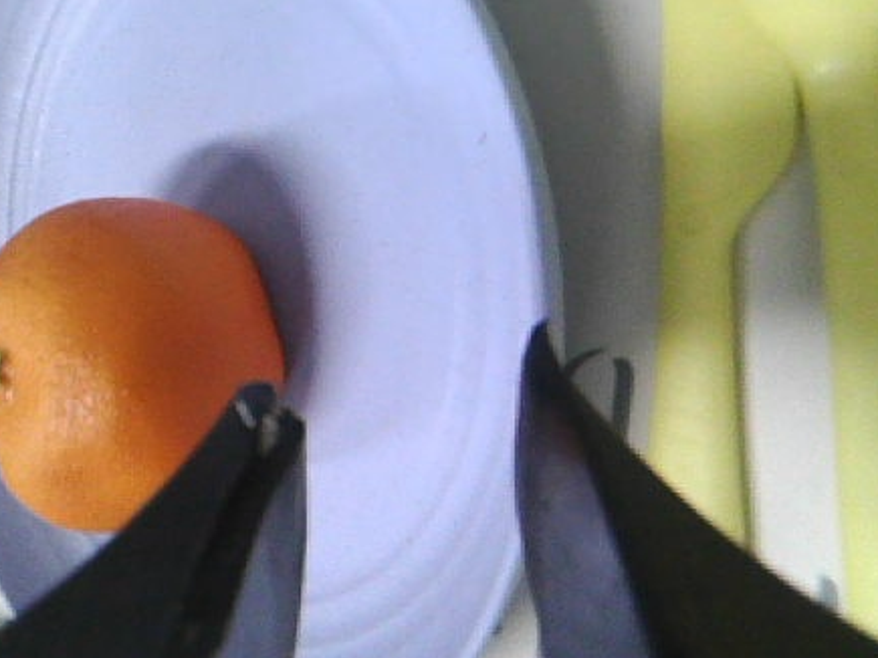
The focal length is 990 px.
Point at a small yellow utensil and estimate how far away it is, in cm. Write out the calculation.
Position in the image: (727, 85)
Endpoints: (663, 140), (795, 140)
Size in pixels = 795 - 663 = 132 px
Real size: about 2.0 cm
Distance = focal length * real size / size in pixels = 990 * 2.0 / 132 = 15.0 cm
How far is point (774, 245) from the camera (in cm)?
15.7
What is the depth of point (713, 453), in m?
0.16
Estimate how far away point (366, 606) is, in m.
0.22
